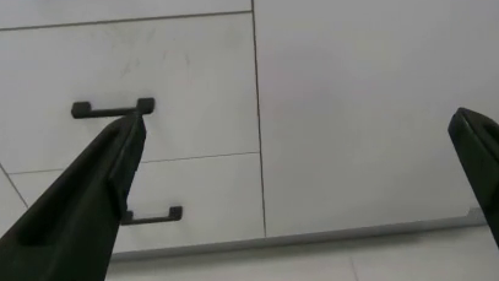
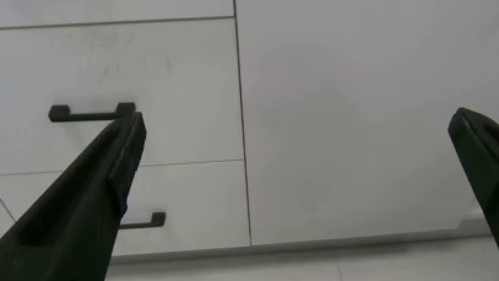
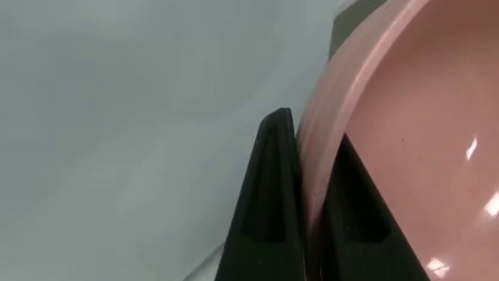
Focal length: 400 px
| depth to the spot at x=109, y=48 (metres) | 0.239 |
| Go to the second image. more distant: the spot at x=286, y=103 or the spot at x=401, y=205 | spot at x=401, y=205 |
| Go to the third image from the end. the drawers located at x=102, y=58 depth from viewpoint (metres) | 0.494 |
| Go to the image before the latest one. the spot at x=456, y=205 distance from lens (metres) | 0.690 |
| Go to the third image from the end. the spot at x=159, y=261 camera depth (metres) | 0.828 |
